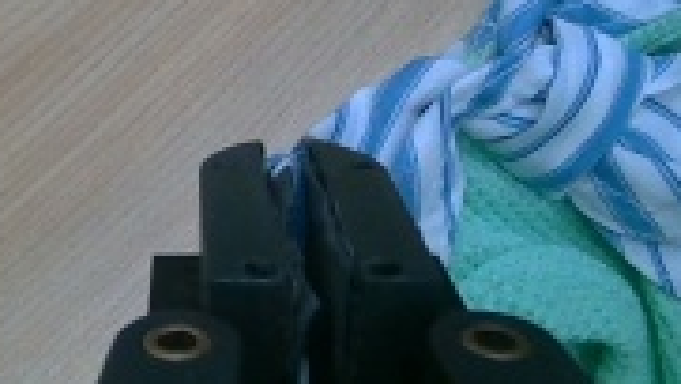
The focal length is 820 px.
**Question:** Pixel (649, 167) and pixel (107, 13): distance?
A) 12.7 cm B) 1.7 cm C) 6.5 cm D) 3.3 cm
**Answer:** A

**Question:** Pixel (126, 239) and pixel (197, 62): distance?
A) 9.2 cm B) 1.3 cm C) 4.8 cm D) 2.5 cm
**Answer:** C

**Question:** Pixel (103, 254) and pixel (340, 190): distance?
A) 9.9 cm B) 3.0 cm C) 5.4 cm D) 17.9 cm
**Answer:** A

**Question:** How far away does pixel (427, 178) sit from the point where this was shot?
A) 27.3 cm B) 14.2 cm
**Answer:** B

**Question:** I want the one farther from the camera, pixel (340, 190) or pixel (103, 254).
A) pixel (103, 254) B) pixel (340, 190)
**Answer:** A

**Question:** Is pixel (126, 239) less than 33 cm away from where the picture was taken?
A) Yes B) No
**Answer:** A

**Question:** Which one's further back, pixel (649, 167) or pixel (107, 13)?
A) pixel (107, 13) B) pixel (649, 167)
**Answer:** A

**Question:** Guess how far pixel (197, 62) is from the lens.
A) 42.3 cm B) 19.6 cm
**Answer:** B

